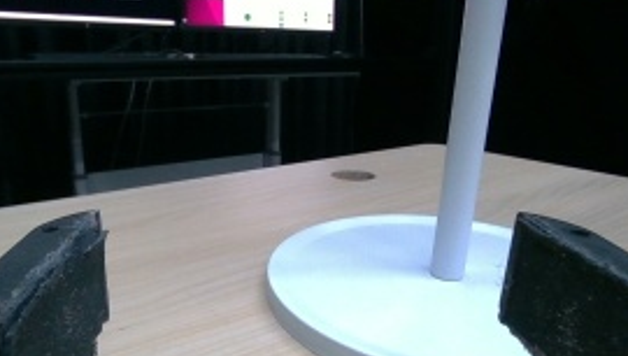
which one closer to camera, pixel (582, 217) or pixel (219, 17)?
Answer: Pixel (582, 217).
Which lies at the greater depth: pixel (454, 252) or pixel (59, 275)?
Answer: Pixel (454, 252).
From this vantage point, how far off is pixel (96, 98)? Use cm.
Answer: 134.0 cm.
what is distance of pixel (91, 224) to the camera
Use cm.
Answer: 9.1 cm.
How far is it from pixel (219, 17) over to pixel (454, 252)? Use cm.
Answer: 93.3 cm.
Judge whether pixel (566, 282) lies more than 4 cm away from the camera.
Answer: Yes.
